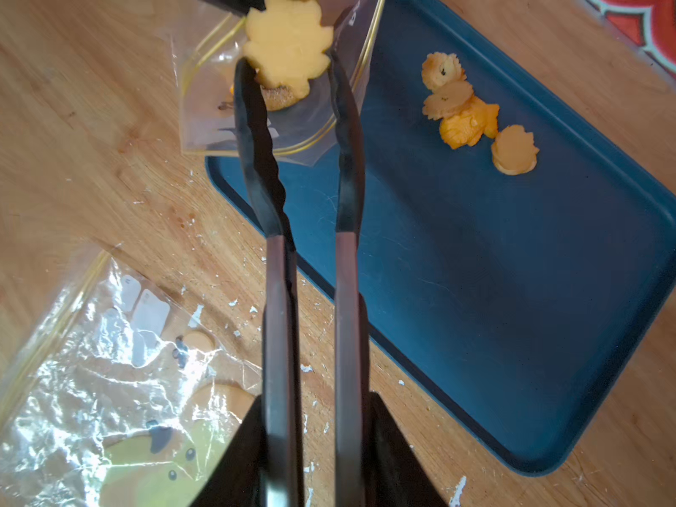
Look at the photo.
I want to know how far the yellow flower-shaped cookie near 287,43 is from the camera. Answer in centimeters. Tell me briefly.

About 11.9 cm from the camera.

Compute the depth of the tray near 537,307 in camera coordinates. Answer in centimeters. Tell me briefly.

About 26.4 cm.

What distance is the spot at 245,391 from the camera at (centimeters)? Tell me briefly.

Roughly 23.4 cm.

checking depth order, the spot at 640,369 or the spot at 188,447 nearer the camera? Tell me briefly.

Looks like the spot at 188,447.

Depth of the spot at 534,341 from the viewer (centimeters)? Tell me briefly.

26.0 cm, roughly.

